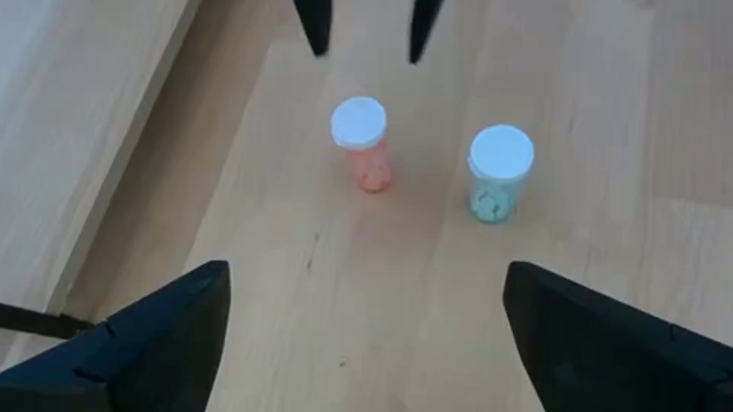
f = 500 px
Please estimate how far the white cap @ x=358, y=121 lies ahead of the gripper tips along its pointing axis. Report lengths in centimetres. 14.0
